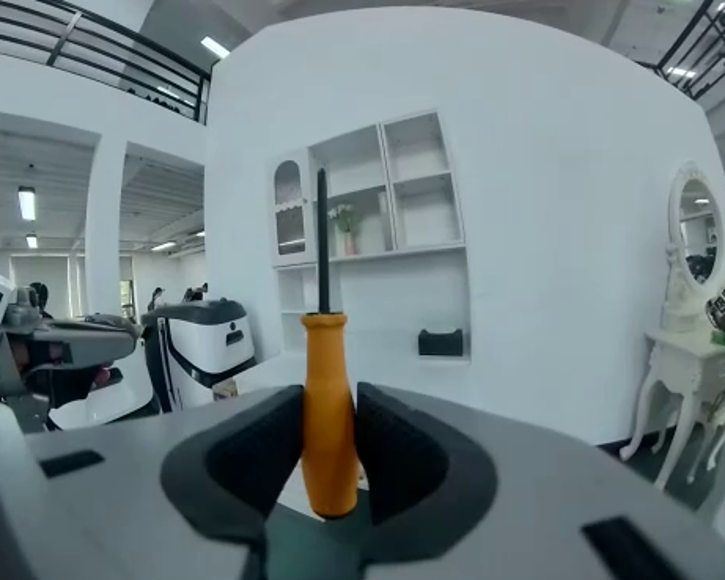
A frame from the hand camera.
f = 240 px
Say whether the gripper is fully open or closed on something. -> The gripper is closed on an orange-handled screwdriver.
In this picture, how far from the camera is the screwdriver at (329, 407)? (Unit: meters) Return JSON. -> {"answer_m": 0.10}
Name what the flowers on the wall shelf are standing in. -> The flowers are standing in a pink vase.
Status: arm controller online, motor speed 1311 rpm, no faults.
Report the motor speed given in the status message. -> The motor speed is 1311 rpm.
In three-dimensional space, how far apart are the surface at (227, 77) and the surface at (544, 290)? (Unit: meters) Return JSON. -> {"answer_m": 3.00}
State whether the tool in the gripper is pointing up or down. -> The tool is pointing up.
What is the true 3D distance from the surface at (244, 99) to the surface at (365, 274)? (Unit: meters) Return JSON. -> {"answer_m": 1.82}
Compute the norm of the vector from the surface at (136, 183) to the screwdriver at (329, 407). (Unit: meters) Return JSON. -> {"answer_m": 3.26}
